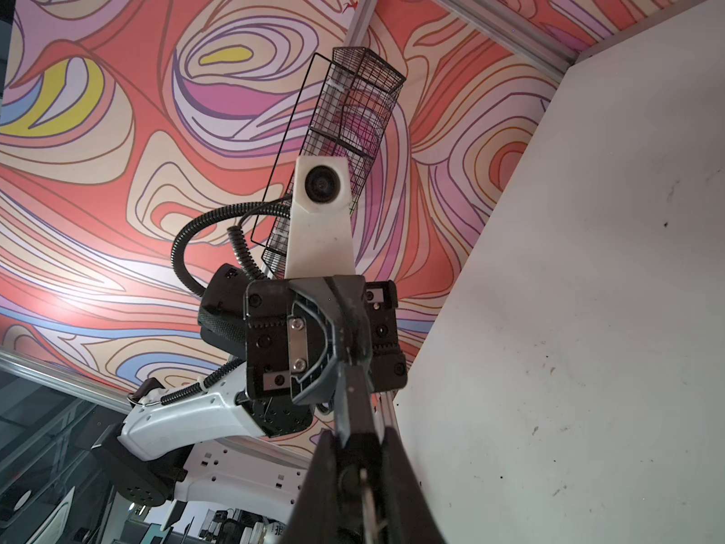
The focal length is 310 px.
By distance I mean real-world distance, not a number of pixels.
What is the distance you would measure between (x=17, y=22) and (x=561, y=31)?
97.3 centimetres

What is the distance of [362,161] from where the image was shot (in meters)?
0.547

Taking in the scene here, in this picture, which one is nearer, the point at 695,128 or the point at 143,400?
the point at 695,128

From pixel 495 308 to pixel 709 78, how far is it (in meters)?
0.320

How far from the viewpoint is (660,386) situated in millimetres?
250

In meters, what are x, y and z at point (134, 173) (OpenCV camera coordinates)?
(-0.465, -0.188, 0.606)

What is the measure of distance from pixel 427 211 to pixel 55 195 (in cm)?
77.5

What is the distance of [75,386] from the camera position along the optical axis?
27.35 inches

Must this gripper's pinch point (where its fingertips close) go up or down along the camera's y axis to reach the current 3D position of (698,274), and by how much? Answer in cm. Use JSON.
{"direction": "up", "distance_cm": 4.9}

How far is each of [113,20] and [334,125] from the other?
17.07 inches

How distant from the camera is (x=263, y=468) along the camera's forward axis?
419 millimetres

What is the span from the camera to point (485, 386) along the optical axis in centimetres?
43.6

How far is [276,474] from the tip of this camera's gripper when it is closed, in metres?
0.409

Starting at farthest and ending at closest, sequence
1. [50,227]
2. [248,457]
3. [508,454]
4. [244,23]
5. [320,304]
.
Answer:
1. [50,227]
2. [244,23]
3. [248,457]
4. [508,454]
5. [320,304]

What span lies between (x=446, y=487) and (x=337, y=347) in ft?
1.391

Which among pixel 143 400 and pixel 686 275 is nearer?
pixel 686 275

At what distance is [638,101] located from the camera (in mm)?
379

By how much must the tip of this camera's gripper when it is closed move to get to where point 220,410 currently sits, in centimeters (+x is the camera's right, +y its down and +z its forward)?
(-14.0, 8.0, 20.8)

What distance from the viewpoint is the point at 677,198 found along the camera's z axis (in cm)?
29.3

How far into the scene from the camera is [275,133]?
1.981ft

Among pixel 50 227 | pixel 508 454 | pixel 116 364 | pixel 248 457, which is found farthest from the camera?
pixel 116 364

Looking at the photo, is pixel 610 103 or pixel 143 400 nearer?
pixel 143 400

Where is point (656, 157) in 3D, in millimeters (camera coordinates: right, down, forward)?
(311, -113, 329)

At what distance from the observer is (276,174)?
621 millimetres

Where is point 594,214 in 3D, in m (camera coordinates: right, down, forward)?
(0.281, -0.066, 0.375)

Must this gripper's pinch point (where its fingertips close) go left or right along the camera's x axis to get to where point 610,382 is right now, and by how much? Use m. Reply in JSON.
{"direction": "right", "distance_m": 0.231}

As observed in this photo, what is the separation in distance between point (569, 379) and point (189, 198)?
0.699 meters
